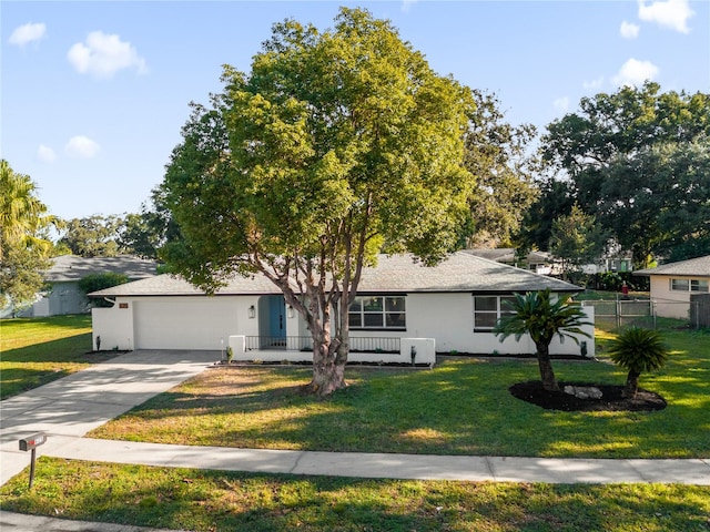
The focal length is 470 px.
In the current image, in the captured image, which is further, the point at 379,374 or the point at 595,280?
the point at 595,280

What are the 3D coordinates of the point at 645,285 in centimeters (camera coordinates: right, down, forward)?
(2607, 174, 4222)

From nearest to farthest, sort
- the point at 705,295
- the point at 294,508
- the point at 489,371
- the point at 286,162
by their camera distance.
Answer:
the point at 294,508 < the point at 286,162 < the point at 489,371 < the point at 705,295

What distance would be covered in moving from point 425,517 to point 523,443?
3.57 meters

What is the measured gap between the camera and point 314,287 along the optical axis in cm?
1402

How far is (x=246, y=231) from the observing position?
13727mm

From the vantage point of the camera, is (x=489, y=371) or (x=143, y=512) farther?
(x=489, y=371)

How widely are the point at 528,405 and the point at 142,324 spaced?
16859mm

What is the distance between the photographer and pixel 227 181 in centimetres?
1226

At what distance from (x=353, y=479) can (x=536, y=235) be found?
144 ft

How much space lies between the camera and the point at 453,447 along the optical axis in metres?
9.55

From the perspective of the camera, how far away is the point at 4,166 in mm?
19516

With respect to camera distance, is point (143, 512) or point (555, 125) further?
point (555, 125)

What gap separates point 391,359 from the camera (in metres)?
17.5

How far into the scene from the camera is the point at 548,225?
4669cm

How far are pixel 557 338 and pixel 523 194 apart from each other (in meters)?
19.5

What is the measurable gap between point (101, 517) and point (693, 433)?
448 inches

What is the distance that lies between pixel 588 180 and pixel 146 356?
135ft

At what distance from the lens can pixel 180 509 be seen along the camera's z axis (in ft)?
24.2

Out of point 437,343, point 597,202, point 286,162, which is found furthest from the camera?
point 597,202

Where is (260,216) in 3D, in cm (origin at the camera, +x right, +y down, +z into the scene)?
(-227, -118, 1123)

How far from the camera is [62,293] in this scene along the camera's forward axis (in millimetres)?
38281

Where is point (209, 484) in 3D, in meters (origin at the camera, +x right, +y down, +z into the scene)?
(-2.54, 3.82, 8.19)
